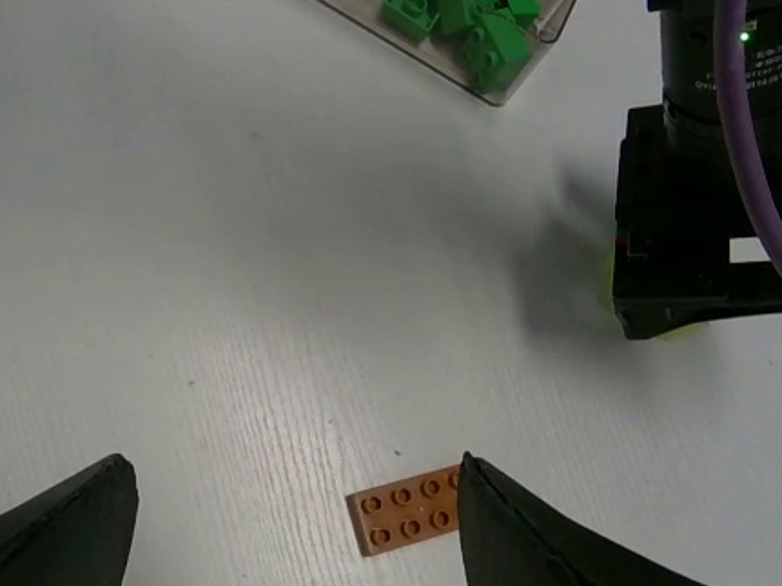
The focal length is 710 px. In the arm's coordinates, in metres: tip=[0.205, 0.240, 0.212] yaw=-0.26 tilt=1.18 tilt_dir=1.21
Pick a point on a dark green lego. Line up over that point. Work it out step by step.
Dark green lego: pixel (410, 8)
Spot straight below the gripper: (204, 542)
Gap right in the picture ≈ 0.099 m
Gap up in the picture ≈ 0.308 m
Picture right, in the arm's axes = (cos(yaw), sin(yaw)) = (cos(-0.26), sin(-0.26)) = (0.966, -0.257)
Picture up, in the arm's axes = (-sin(yaw), cos(yaw)) = (0.257, 0.966)
Move = gap right · picture right + gap up · picture up = 0.099 · (0.966, -0.257) + 0.308 · (0.257, 0.966) = (0.175, 0.272) m
New position = tip + move = (0.205, 0.240) + (0.175, 0.272) = (0.380, 0.512) m
Length of the move = √(0.175² + 0.272²) = 0.323 m
Lined up before moving (within 0.02 m)? 0.323 ≥ 0.02, so no
